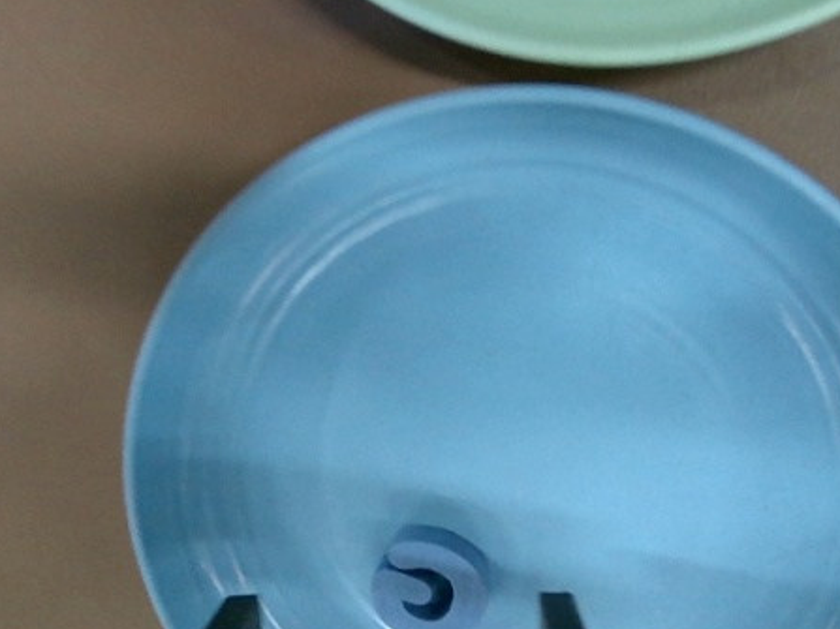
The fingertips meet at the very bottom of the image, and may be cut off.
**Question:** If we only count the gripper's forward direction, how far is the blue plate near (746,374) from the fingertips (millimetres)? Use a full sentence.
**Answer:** In the gripper's forward direction, the gap from the tips to the blue plate near (746,374) measures 21 mm.

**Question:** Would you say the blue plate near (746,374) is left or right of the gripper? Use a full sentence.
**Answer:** The lateral correction needed for the blue plate near (746,374) is to the right.

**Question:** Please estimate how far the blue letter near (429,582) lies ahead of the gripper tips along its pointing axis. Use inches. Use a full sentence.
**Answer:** Along the gripper's pointing direction, the blue letter near (429,582) lies ahead of the fingertips by 1.3 in.

